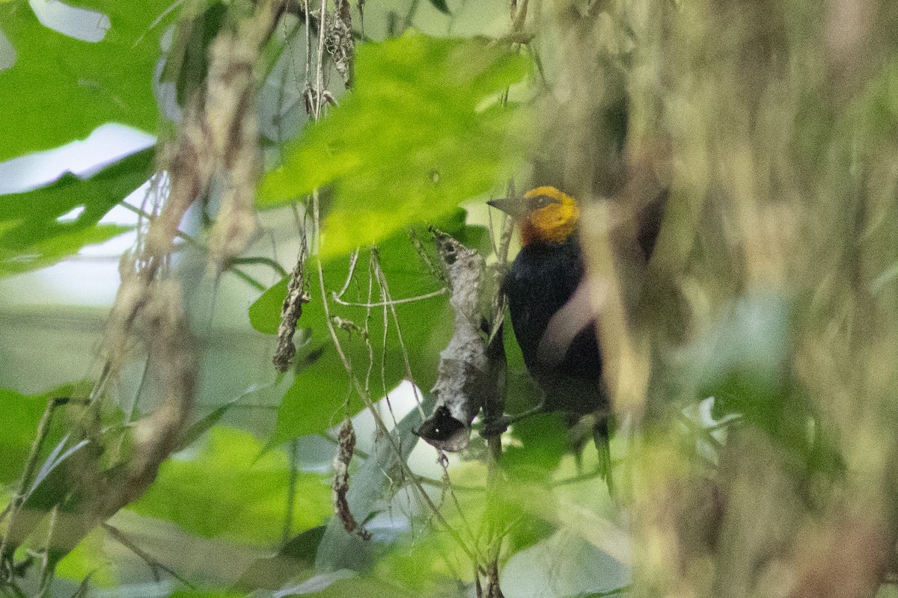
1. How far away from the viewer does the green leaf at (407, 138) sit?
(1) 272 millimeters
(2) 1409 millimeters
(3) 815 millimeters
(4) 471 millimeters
4
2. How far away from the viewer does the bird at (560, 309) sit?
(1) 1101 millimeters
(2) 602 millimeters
2
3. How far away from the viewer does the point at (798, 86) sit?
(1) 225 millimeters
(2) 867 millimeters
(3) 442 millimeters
3
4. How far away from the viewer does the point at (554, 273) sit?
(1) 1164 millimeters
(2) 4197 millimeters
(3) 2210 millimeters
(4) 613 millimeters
4
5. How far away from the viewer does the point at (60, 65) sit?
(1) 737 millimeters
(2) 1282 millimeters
1
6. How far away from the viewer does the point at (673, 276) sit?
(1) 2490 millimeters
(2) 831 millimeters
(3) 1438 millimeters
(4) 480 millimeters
4
